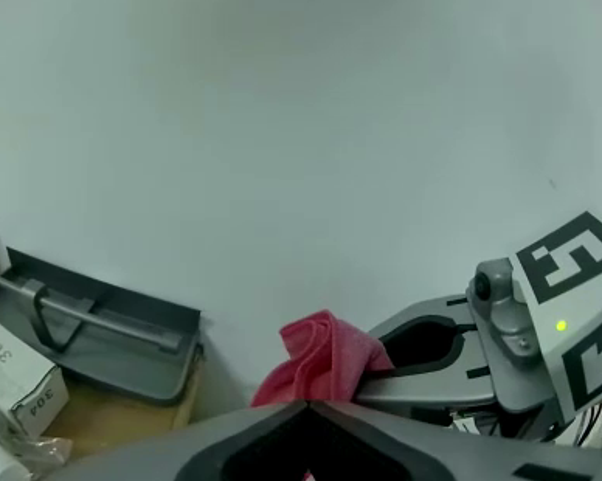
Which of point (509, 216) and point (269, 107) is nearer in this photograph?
point (269, 107)

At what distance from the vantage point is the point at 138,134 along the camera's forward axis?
20.2cm

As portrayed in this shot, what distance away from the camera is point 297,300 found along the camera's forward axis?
262 mm

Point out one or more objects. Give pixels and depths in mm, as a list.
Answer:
- cloth (312,354): 119 mm

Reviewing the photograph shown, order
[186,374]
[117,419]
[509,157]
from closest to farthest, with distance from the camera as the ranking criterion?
[117,419] < [186,374] < [509,157]

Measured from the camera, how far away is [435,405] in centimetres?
9.5

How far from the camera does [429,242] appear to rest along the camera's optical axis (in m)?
0.26

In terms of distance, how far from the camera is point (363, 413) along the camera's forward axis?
0.266ft

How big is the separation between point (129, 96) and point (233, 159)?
0.13 meters

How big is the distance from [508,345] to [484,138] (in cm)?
25.6

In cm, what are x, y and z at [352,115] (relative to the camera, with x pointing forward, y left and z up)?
(22.1, -5.0, 12.4)

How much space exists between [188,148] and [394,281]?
0.873ft

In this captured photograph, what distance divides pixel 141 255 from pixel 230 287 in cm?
10.5

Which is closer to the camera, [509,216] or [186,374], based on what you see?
[186,374]

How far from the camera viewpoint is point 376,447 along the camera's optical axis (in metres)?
0.05

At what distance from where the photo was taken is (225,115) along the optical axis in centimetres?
21.0

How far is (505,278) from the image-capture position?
4.25 inches

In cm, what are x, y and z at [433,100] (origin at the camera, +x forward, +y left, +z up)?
(22.1, -13.9, 15.6)
